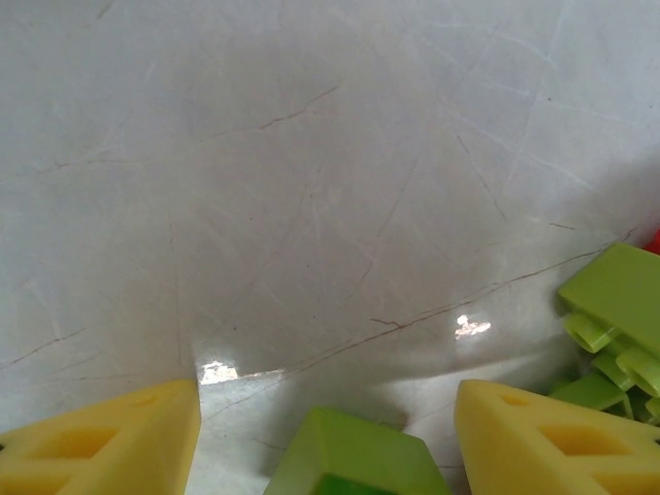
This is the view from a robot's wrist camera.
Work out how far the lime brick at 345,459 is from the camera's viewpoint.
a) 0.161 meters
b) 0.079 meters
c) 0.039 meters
b) 0.079 meters
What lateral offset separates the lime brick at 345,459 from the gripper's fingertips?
right 0.003 meters
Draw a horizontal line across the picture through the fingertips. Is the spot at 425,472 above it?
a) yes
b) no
b) no
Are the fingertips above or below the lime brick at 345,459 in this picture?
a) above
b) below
a) above
